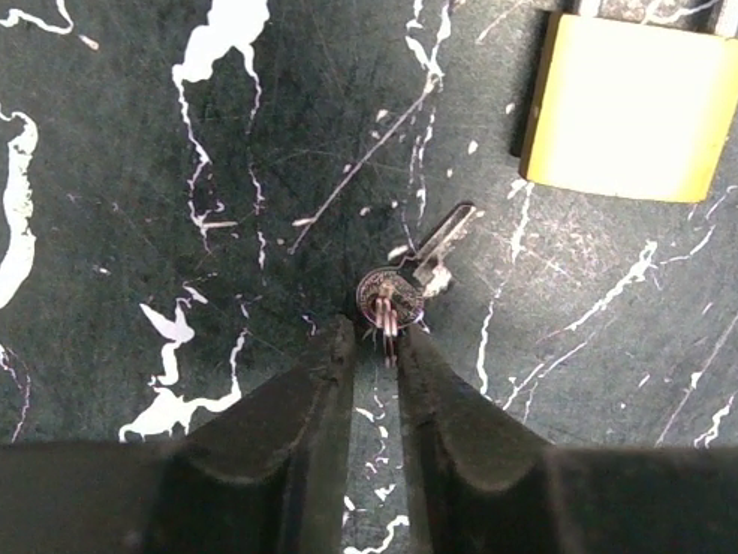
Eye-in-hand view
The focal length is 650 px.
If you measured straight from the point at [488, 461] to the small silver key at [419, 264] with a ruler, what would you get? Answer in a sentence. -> Measured point to point, the point at [488, 461] and the small silver key at [419, 264] are 7.6 cm apart.
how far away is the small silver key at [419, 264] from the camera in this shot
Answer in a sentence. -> In this image, the depth of the small silver key at [419, 264] is roughly 14.3 cm.
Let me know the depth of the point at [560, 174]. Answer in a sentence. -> Seen from the camera, the point at [560, 174] lies at a depth of 12.1 cm.
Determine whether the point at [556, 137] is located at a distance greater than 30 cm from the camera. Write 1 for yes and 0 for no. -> 0
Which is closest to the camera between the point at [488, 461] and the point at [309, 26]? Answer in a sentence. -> Of the point at [488, 461] and the point at [309, 26], the lower depth value goes to the point at [488, 461].
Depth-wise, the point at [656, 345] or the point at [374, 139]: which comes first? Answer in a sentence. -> Of the point at [656, 345] and the point at [374, 139], the camera is closer to the point at [374, 139].
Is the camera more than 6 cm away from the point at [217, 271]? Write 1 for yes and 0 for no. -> 1
